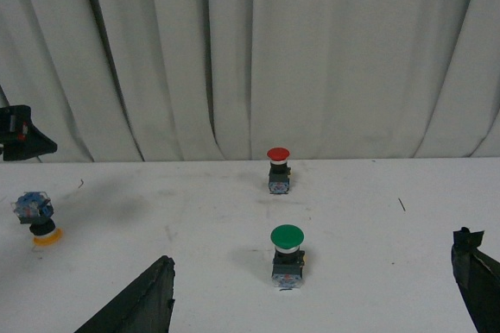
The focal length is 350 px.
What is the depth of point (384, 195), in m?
0.599
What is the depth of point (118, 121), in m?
0.664
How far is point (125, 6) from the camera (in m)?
0.542
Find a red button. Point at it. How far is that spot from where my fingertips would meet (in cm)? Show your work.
Where the fingertips would meet: at (299, 257), depth ≈ 10.0 cm
Red button: at (278, 153), depth ≈ 58.0 cm
Ahead = object depth − fingertip depth = 58.0 − 10.0 = 48.0 cm
Right of the fingertips ≈ 0.2 cm
Down from the fingertips ≈ -6.7 cm
Distance = √(ahead² + right² + down²) = √(48.0² + 0.2² + (-6.7)²) = 48.5 cm
